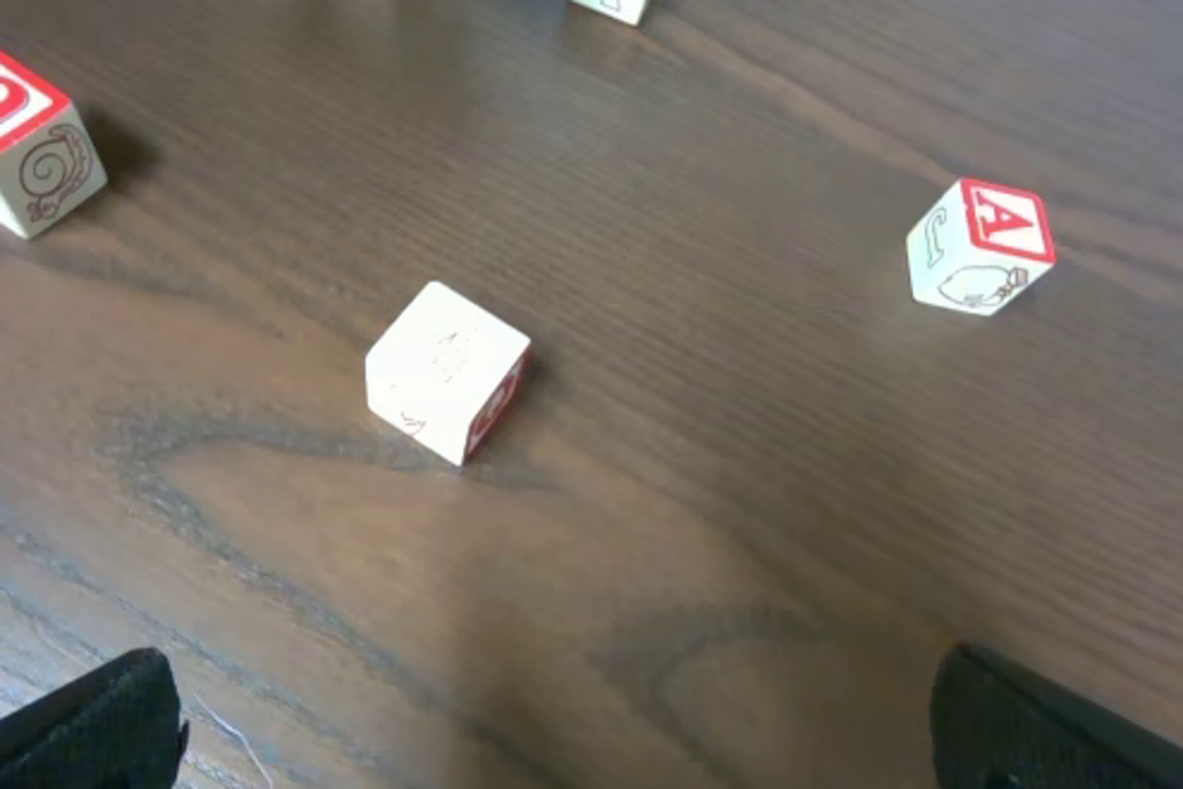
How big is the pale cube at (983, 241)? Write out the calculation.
Real size: about 4.1 cm
Endpoints: (969, 313), (994, 186)
Apparent size = sqrt((994 - 969)^2 + (313 - 186)^2) = 129 px
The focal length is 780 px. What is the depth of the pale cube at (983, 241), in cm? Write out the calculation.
Depth = focal length * real size / apparent size = 780 * 4.1 / 129 = 24.8 cm
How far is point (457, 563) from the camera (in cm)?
19.7
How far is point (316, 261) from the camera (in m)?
0.228
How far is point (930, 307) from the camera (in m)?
0.261
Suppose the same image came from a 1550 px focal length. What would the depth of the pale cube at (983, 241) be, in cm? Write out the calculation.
Depth = focal length * real size / apparent size = 1550 * 4.1 / 129 = 49.3 cm
